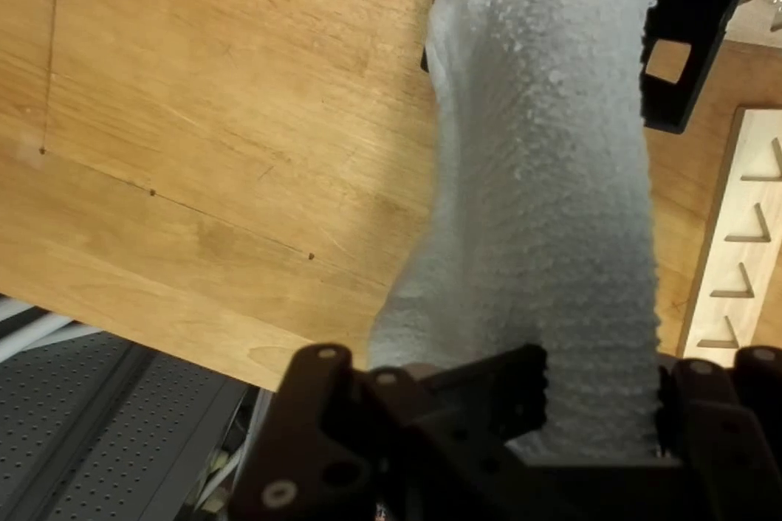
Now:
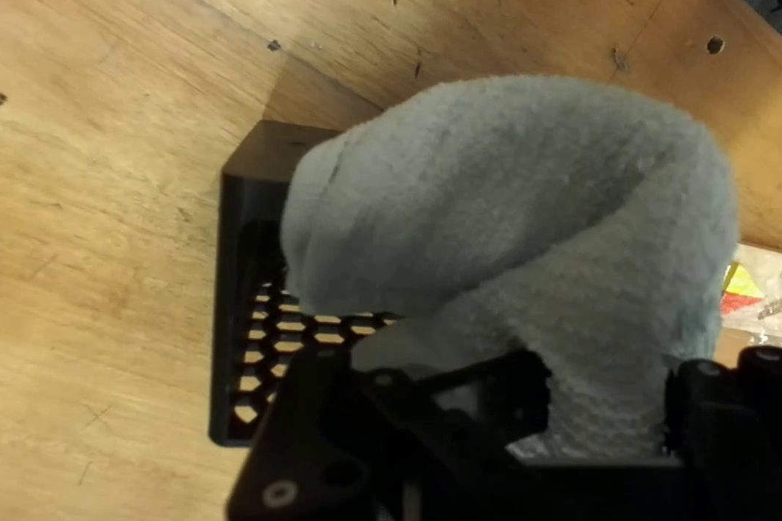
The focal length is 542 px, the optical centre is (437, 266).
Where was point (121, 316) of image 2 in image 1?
[364, 75]
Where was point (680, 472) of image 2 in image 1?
on the gripper
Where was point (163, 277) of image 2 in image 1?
[389, 42]
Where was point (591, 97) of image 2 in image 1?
out of view
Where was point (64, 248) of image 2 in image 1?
[329, 22]
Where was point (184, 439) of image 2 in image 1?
[404, 177]
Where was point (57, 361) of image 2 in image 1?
[325, 111]
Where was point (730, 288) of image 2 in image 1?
out of view
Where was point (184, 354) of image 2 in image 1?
[402, 106]
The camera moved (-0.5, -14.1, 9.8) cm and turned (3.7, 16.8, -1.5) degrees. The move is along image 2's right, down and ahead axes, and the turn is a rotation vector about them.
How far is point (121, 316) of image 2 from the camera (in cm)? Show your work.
Match in image 1: (364, 75)
Lens distortion: small
Without the rotation = (364, 75) rotated by (-3.7, -16.8, 1.5) degrees = (199, 95)
Parallax in y = 95 - 316 = -221 px
Pixels from centre = 95 - 266 = -171 px
Depth = (focal length * move down - pixels from centre * move ahead) / parallax = (542 * (-14.1) - (-171) * 9.8) / (-221) = (-7642.2 - (-1675.8)) / (-221) = -5966.4 / (-221) = 27.0 cm
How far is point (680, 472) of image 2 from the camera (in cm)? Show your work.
Match in image 1: it moves with the camera, so can't triangulate
Depth by eye ~ 8.6 cm
